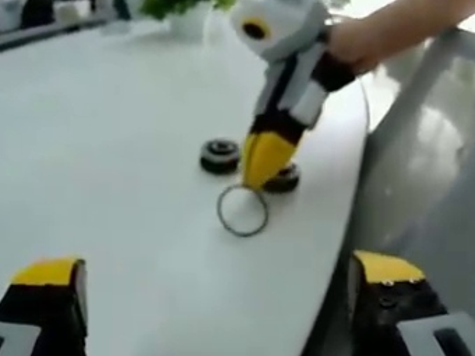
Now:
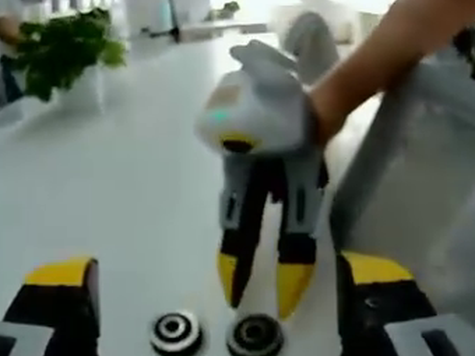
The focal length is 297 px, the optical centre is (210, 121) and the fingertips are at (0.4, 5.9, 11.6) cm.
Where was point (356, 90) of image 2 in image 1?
[390, 33]
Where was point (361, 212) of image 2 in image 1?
[385, 151]
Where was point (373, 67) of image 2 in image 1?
[406, 18]
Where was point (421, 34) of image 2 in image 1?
out of view
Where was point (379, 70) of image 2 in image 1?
[411, 23]
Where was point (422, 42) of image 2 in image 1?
[452, 5]
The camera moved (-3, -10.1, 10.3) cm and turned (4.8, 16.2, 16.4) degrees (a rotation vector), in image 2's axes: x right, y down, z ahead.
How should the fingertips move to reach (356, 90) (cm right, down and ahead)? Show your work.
In image 1: (390, 33)
Lens distortion: too large to triangulate
Depth by eye ≈ 26.8 cm
Right of the camera ≈ 14.5 cm
Down from the camera ≈ -3.1 cm
Offset = (right, down, depth) - fingertips = (14.5, -3.1, 26.8) - (0.4, 5.9, 11.6) = (14.1, -9.0, 15.2) cm
If I closed now, would that point be between the fingertips? no
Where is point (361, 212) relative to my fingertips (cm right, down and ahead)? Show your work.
In image 1: (385, 151)
Lens distortion: too large to triangulate
Depth by eye ≈ 29.2 cm
Right of the camera ≈ 16.9 cm
Down from the camera ≈ 10.3 cm
Offset = (right, down, depth) - fingertips = (16.9, 10.3, 29.2) - (0.4, 5.9, 11.6) = (16.5, 4.4, 17.6) cm
If I closed now, would that point be between the fingertips? no
